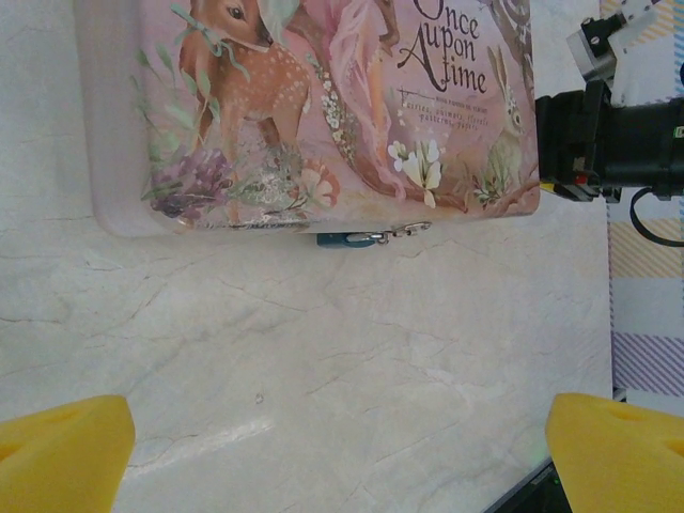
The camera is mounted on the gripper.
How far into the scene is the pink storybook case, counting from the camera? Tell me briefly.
I'd say 14.5 centimetres.

